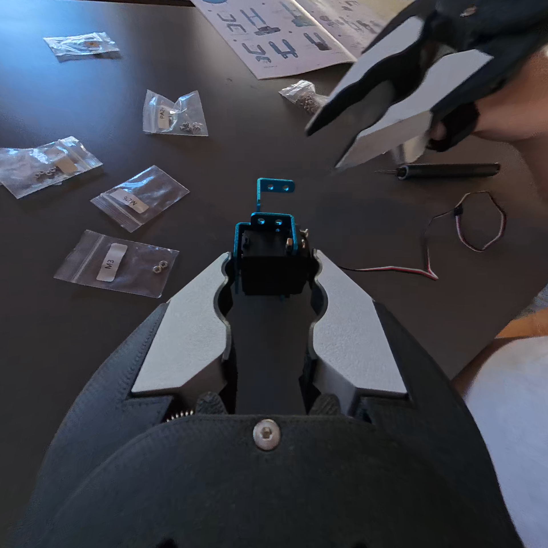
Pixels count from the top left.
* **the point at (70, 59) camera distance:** 24.2 cm
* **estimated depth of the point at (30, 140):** 19.0 cm
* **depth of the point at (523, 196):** 30.5 cm
